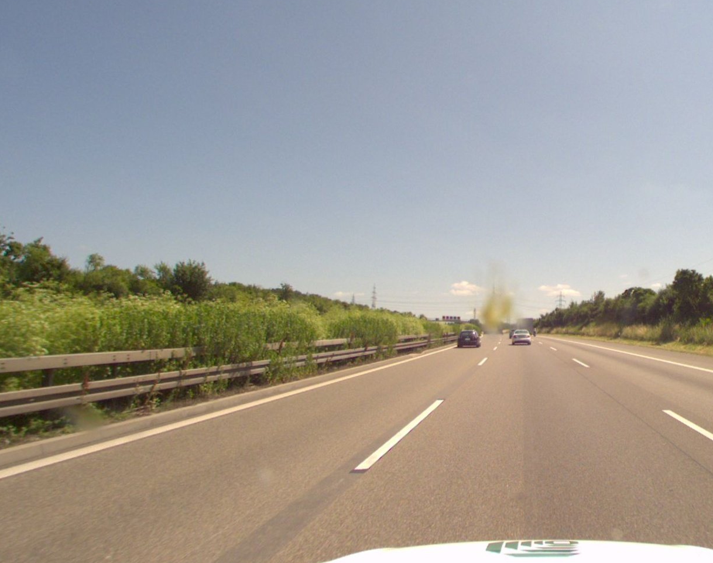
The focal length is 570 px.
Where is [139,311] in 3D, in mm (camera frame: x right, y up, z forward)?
(-4022, -638, 13072)

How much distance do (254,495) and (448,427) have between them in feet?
12.3

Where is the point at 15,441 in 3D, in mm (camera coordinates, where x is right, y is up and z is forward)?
(-4132, -2079, 8761)

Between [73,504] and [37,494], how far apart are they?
0.66 m

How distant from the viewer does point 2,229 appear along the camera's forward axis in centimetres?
4501

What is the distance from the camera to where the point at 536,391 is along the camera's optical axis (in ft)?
42.7

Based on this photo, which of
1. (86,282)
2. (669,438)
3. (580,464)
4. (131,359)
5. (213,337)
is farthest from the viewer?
(86,282)

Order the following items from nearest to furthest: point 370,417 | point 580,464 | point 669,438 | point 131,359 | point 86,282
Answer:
point 580,464, point 669,438, point 370,417, point 131,359, point 86,282

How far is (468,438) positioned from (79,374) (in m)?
6.41

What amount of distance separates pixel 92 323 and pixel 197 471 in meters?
4.56

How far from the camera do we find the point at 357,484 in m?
5.76

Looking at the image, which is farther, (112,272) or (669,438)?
(112,272)

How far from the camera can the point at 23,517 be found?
5669mm

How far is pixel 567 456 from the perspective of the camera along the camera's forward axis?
6122 millimetres

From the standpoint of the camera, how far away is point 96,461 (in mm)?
7898

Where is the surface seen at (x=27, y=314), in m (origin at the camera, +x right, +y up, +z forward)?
(-4.28, -0.50, 9.52)

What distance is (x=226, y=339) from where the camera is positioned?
13794 millimetres

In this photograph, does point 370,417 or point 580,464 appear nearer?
point 580,464

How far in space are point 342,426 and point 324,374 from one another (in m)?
9.66

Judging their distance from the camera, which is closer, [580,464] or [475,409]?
[580,464]

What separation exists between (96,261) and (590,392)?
4459 cm

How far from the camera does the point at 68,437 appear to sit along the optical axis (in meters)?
8.96

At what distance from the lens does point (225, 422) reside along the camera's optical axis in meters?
10.4
